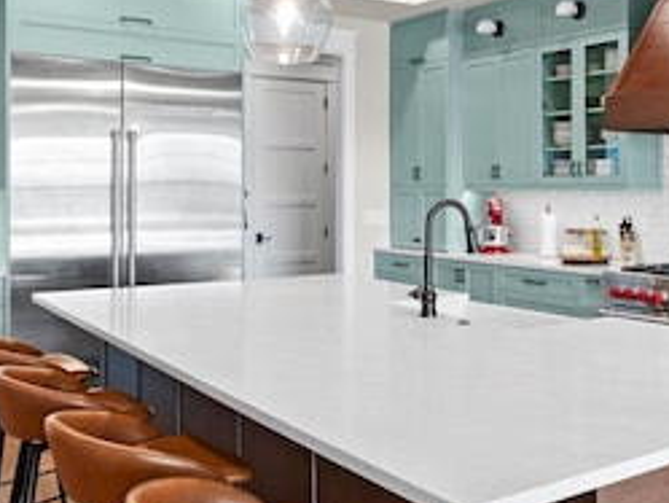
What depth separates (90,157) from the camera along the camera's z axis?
5.41 meters

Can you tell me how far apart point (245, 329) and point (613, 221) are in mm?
3389

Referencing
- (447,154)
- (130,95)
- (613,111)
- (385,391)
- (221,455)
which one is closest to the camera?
(385,391)

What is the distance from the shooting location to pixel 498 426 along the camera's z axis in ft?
5.63

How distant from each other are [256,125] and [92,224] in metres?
1.90

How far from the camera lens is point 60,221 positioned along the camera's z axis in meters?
5.37

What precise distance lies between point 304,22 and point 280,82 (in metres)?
3.40

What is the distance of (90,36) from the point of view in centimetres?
539

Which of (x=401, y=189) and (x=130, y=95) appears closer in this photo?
(x=130, y=95)

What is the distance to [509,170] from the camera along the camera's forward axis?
605 cm

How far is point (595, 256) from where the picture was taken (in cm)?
531

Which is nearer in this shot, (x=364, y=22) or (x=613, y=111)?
(x=613, y=111)

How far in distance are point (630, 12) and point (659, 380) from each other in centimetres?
356

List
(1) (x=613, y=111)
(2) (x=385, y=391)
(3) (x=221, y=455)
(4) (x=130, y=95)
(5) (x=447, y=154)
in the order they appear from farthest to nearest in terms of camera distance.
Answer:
1. (5) (x=447, y=154)
2. (4) (x=130, y=95)
3. (1) (x=613, y=111)
4. (3) (x=221, y=455)
5. (2) (x=385, y=391)

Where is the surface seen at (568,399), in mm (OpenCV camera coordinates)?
(494, 310, 1889)

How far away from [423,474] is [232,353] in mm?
1187

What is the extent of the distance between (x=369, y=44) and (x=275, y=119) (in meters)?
0.98

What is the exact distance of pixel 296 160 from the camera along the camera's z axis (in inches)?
282

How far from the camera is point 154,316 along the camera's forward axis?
3.32 meters

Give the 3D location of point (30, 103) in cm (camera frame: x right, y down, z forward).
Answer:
(-162, -83, 527)

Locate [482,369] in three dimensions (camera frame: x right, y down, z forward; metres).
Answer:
(0.37, 0.29, 2.23)

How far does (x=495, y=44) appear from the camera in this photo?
20.0 ft
